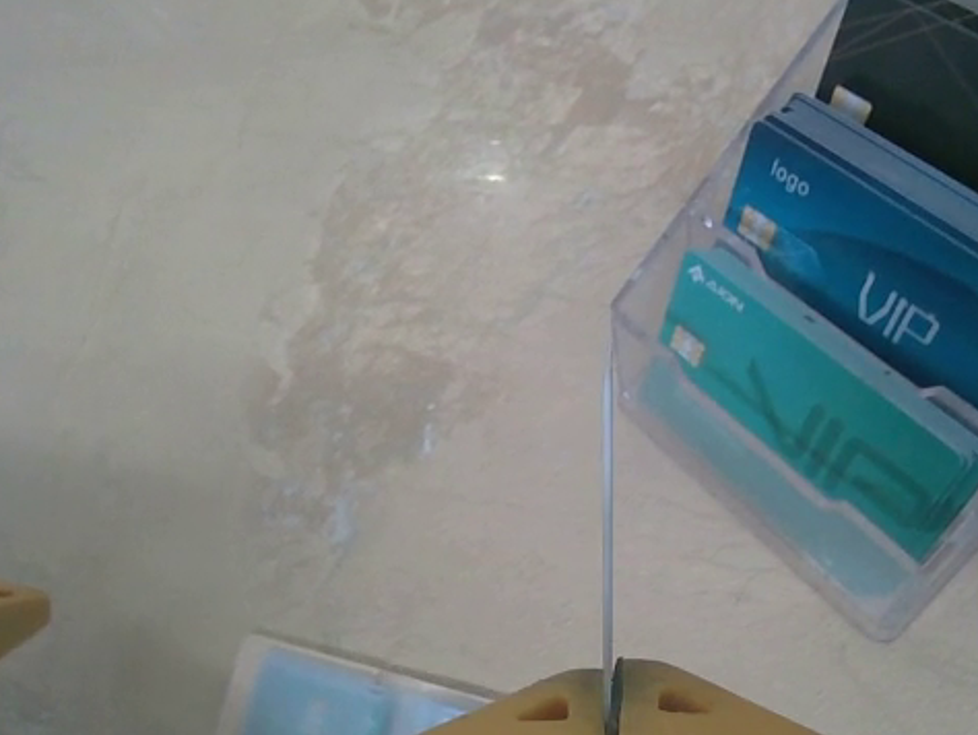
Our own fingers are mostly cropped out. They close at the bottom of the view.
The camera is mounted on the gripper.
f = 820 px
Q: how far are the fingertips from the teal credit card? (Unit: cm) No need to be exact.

About 11cm straight-line.

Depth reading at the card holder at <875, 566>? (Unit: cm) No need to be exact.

That's 20cm.

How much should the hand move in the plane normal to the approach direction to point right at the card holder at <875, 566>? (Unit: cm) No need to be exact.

Shift 6cm right and 5cm down.

